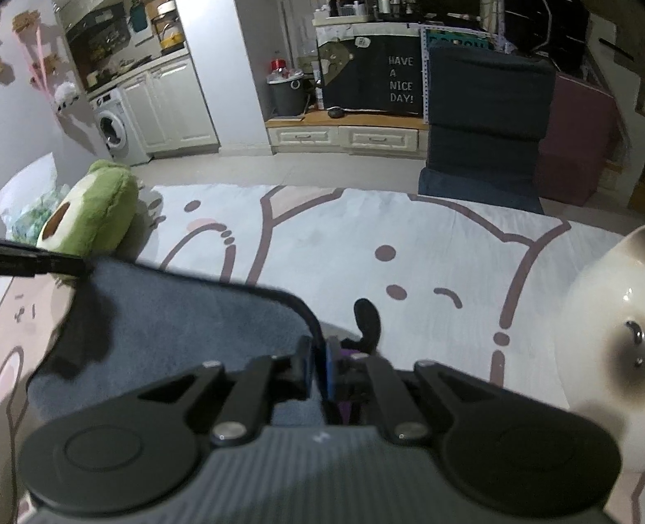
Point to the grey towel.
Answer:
[176,322]

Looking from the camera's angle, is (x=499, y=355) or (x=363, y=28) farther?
(x=363, y=28)

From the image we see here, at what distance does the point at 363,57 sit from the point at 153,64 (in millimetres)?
1538

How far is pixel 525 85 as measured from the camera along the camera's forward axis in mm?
601

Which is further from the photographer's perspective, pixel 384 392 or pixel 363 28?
pixel 363 28

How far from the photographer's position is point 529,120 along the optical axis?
26.38 inches

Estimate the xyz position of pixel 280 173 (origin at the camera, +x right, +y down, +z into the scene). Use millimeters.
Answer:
(-259, -553, 1851)

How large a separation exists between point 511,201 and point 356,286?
30.28 inches

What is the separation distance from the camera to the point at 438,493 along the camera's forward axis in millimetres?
37

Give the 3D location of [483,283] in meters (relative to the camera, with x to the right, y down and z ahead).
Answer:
(0.140, 0.018, 0.240)

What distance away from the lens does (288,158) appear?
1.97 meters

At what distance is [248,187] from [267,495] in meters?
0.38

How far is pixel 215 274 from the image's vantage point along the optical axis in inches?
11.40

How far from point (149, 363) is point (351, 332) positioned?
0.16 metres

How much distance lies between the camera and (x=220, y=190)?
0.39 metres

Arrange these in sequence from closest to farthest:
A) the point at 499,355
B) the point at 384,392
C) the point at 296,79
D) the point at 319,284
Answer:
the point at 384,392 → the point at 499,355 → the point at 319,284 → the point at 296,79

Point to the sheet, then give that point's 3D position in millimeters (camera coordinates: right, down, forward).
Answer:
(329, 240), at (6, -21, 300)

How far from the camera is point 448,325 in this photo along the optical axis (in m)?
0.22

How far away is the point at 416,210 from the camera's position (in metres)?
0.31
